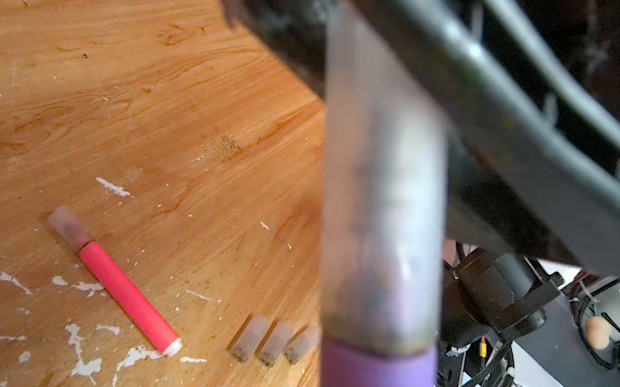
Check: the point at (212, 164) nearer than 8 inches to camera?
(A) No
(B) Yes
(A)
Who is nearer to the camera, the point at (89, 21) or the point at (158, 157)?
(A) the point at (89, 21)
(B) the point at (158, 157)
(B)
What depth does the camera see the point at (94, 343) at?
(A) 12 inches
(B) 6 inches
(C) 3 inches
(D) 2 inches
(A)
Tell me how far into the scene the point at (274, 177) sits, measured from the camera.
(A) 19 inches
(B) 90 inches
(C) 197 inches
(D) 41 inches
(A)
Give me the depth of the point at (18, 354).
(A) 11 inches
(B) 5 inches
(A)
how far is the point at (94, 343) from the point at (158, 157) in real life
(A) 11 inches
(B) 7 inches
(B)
